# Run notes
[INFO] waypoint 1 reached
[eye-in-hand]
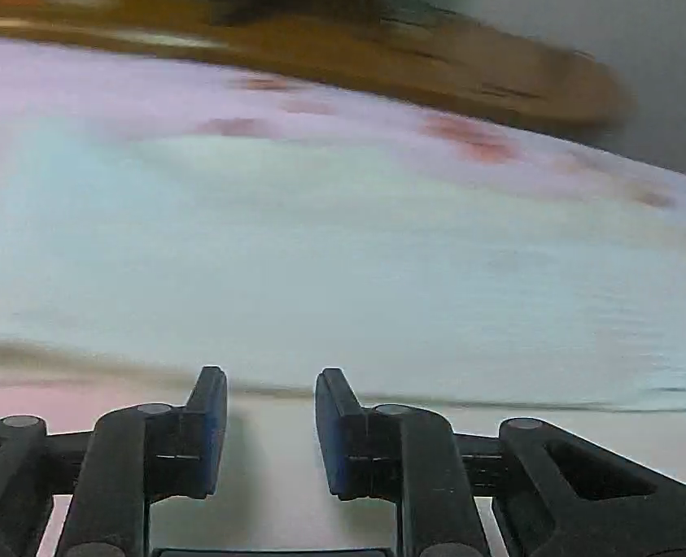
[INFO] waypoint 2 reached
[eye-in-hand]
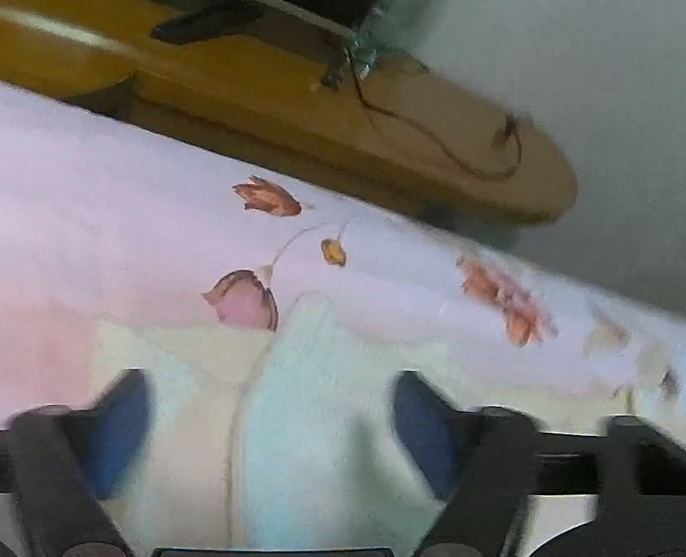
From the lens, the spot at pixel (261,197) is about 11.2 inches away.
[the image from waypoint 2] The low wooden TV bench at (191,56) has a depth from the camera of 23.0 inches.
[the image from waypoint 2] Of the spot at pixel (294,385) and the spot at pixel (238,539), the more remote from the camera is the spot at pixel (294,385).
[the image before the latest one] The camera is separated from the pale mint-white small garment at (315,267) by 10.3 inches.
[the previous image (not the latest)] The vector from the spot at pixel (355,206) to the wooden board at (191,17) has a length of 22.2 inches.
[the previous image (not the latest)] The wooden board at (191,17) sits 28.9 inches from the camera.
